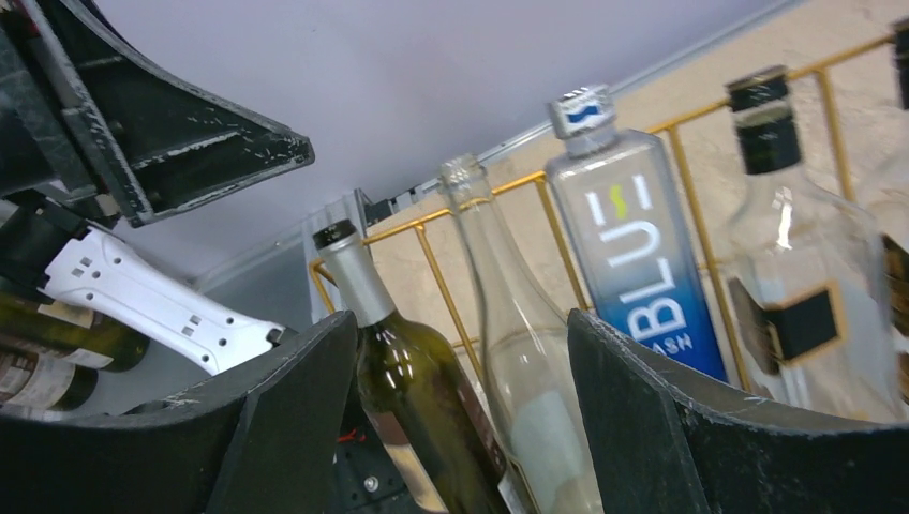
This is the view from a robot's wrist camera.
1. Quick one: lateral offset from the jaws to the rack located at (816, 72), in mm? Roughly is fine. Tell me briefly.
Best guess: 204 mm right.
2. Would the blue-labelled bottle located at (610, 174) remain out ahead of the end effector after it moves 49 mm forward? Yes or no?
yes
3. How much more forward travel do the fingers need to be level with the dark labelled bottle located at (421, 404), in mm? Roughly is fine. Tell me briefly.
Something like 59 mm.
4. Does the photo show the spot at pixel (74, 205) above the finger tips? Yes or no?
Yes.
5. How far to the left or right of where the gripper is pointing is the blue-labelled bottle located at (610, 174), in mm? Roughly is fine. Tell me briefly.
Should be 79 mm right.
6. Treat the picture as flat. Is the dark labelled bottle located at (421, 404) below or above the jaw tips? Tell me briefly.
The dark labelled bottle located at (421, 404) appears below the jaw tips in the picture.
